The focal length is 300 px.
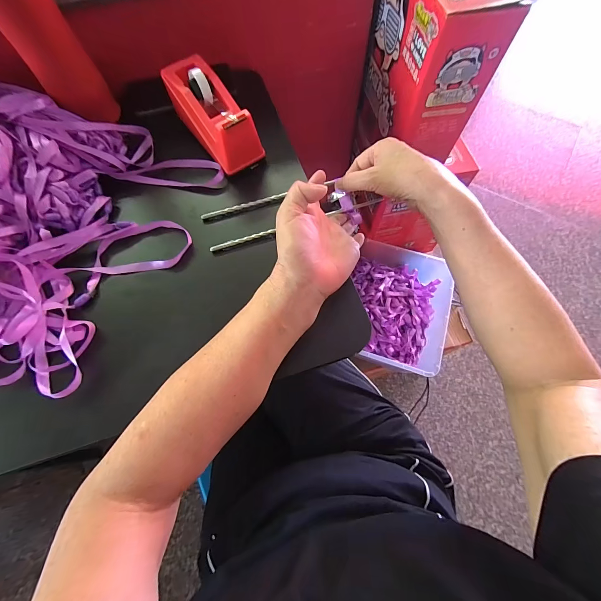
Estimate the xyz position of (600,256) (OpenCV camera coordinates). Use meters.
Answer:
(1.268, -0.184, 1.249)

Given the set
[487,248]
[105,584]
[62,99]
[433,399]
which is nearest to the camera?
[105,584]

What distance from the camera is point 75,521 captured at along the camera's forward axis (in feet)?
0.696

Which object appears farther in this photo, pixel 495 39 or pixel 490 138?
pixel 490 138

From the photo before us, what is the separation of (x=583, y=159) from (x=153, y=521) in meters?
2.170

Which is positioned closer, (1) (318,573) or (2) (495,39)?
(1) (318,573)

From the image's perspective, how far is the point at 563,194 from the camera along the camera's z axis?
1377mm

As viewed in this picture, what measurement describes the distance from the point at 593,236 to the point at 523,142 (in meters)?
0.608

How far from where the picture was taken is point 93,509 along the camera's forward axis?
0.211m

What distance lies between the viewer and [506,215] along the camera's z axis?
4.399ft

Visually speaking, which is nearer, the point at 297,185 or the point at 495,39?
the point at 297,185

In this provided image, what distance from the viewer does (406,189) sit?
0.296 m

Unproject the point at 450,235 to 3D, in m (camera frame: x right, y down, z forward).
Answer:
(0.150, -0.065, 0.296)

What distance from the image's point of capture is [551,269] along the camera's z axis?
1.210m

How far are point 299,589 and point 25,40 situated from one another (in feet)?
2.059

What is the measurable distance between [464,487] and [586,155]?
1.721 meters

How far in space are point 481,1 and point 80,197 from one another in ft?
1.769

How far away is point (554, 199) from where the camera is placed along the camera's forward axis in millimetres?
1364

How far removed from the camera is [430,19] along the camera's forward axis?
0.372 m

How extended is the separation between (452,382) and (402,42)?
974 millimetres

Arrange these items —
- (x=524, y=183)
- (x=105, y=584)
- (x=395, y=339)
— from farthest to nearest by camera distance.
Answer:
1. (x=524, y=183)
2. (x=395, y=339)
3. (x=105, y=584)

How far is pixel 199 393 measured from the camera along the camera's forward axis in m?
0.239

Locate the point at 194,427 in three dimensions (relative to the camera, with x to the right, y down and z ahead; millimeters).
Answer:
(-84, 101, 236)
